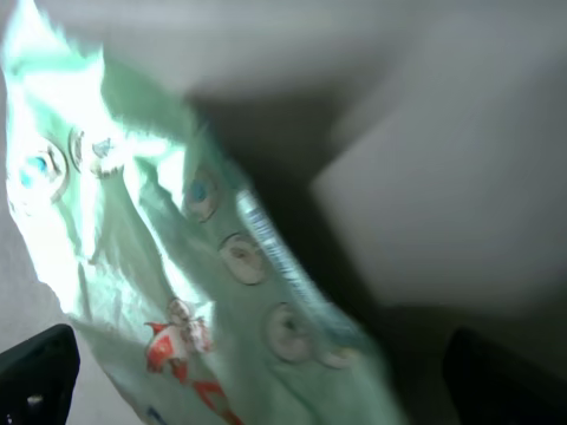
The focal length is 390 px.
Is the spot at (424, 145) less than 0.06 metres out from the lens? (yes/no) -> no
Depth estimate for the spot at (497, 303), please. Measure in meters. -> 0.100
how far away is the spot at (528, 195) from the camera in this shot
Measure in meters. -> 0.097
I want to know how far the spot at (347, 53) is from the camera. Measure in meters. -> 0.099
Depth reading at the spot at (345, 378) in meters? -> 0.082
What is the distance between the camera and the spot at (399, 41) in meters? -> 0.097
